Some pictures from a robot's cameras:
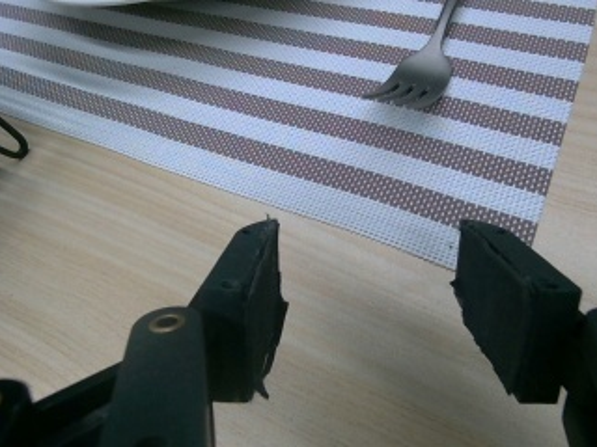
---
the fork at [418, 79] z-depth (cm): 16.1
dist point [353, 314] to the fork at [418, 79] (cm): 9.9
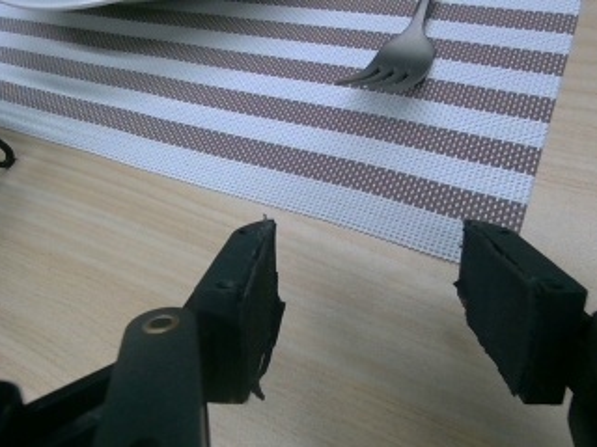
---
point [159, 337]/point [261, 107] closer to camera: point [159, 337]
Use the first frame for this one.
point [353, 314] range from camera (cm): 12.9
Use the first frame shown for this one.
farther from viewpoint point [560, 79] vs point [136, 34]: point [136, 34]
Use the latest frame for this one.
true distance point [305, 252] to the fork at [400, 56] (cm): 8.9
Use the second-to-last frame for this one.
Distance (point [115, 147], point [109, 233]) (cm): 4.4
